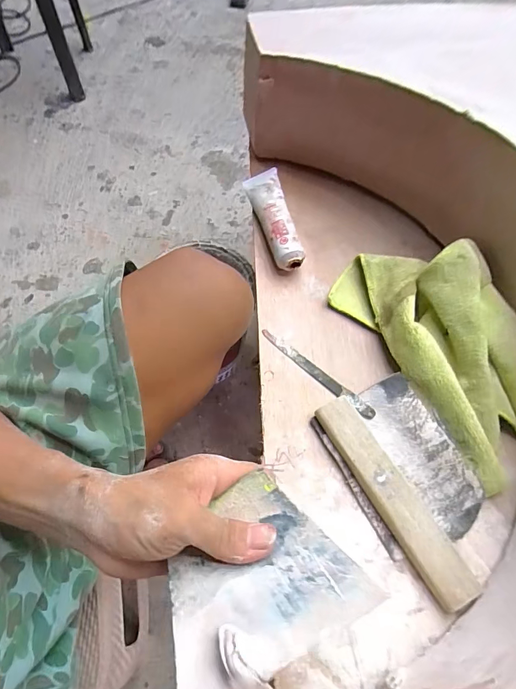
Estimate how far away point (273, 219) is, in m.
0.469
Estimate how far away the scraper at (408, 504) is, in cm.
35.7
